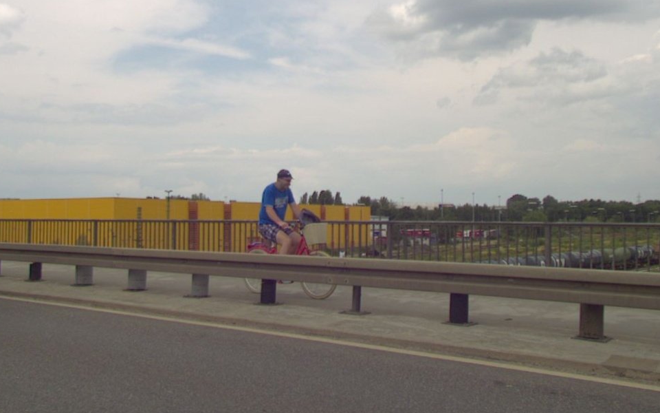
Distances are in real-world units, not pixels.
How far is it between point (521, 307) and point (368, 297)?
1.93 meters

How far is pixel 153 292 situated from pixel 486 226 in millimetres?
4955

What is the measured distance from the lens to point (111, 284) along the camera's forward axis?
432 inches

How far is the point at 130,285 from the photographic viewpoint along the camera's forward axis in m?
10.8

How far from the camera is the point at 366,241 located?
36.2ft

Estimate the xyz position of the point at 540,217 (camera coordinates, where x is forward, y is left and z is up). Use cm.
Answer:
(953, -285, -14)

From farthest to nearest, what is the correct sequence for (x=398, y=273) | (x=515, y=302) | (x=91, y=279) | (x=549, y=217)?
(x=91, y=279), (x=549, y=217), (x=515, y=302), (x=398, y=273)

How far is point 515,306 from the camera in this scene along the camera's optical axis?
8278mm

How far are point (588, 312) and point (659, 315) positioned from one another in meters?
0.69

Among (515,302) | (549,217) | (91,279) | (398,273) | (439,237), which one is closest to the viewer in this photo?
(398,273)

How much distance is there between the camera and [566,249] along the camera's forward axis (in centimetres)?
941

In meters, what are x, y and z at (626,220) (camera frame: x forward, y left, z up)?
(8.82, -3.69, -0.17)

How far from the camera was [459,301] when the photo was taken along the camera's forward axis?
8.79 metres

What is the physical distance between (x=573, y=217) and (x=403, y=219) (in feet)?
8.21

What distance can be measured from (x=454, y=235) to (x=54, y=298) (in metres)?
5.94

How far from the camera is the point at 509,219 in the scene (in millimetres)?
9744

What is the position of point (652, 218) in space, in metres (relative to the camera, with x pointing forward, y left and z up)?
(8.64, -3.93, -0.14)

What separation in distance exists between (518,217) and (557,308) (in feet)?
6.25

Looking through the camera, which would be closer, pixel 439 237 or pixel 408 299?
pixel 408 299

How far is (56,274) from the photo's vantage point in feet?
41.1

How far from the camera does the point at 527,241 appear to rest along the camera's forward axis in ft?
31.5

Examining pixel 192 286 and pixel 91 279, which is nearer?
pixel 192 286

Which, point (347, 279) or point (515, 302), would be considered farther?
point (515, 302)
